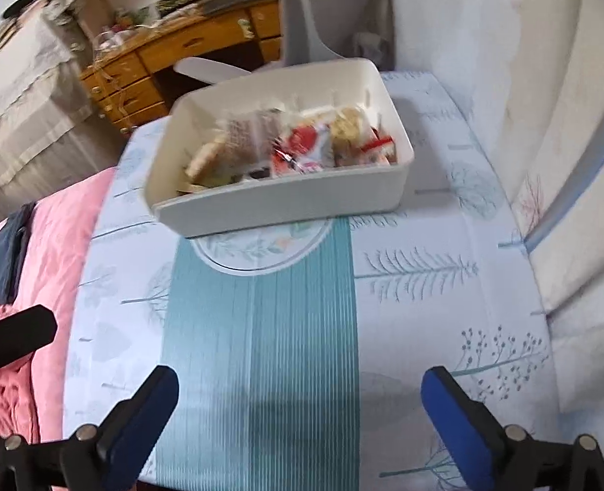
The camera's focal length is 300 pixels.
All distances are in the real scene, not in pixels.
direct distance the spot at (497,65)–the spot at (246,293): 431 mm.
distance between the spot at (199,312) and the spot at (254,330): 76 mm.
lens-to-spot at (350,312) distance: 309 mm.
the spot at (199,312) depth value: 340 mm.
